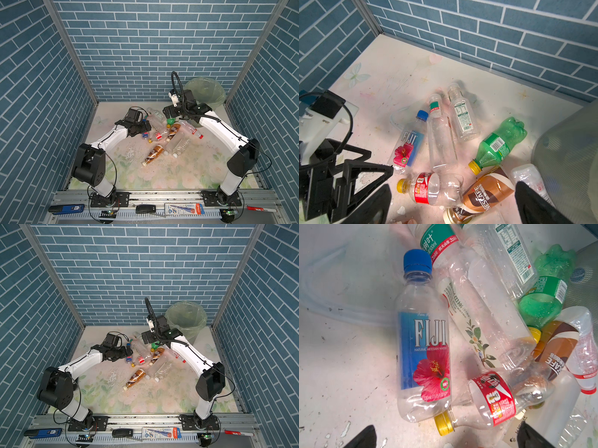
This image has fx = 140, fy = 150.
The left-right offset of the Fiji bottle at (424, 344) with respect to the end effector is 0.8 inches to the left.
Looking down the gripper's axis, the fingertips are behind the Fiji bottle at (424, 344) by 2.6 inches.
